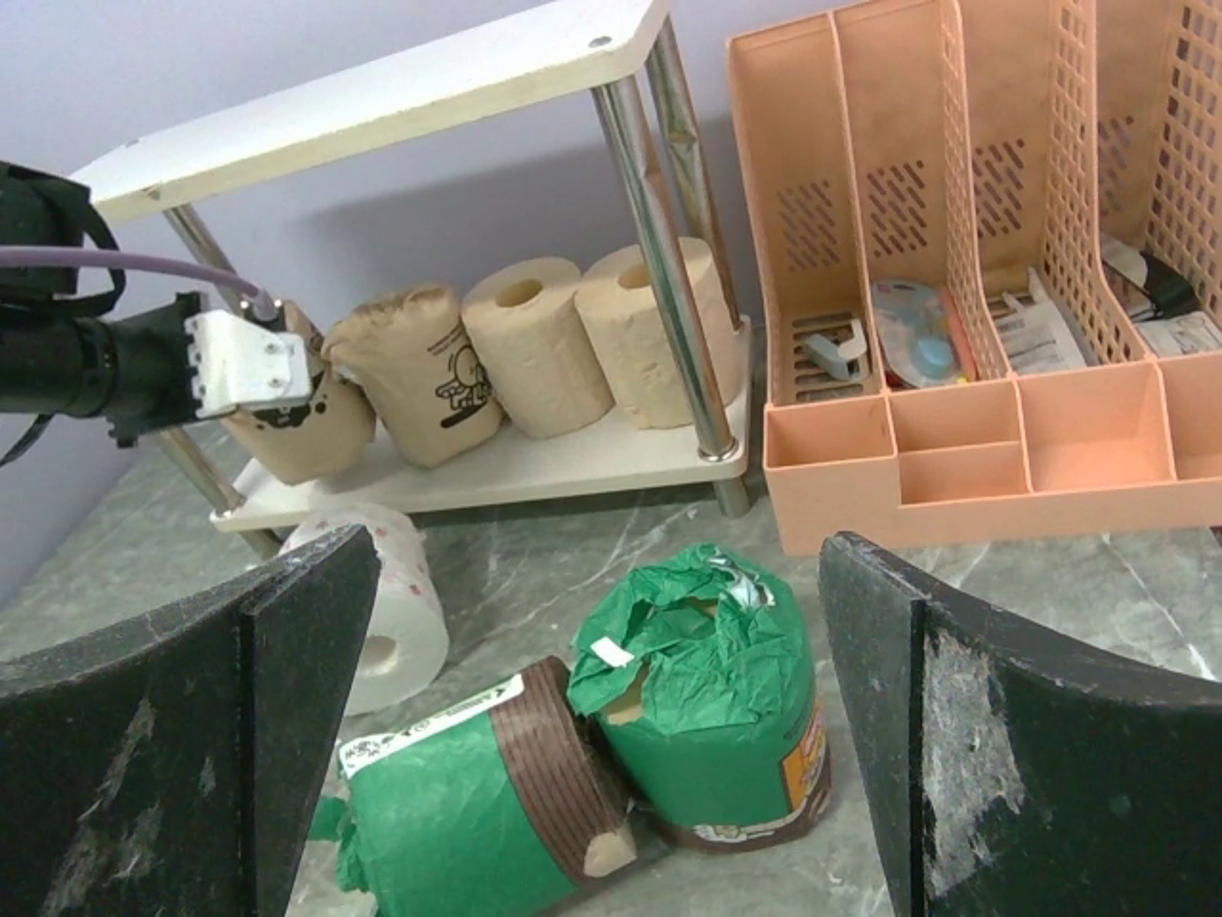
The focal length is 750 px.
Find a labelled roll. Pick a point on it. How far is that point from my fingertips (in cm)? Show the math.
Where the fingertips would meet: at (609, 538), depth ≈ 14.9 cm
Labelled roll: at (405, 344), depth ≈ 56.9 cm
Forward = object depth - fingertip depth = 56.9 - 14.9 = 42.0 cm
Right of the fingertips ≈ -16.3 cm
Down from the fingertips ≈ -9.9 cm
Distance = √(forward² + right² + down²) = √(42.0² + (-16.3)² + (-9.9)²) = 46.1 cm
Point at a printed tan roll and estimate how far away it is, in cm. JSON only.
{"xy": [520, 314], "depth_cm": 57.4}
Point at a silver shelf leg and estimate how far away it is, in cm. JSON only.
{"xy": [617, 100], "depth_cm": 39.1}
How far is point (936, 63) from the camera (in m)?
0.593
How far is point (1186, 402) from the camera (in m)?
0.471
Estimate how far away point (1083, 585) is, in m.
0.462
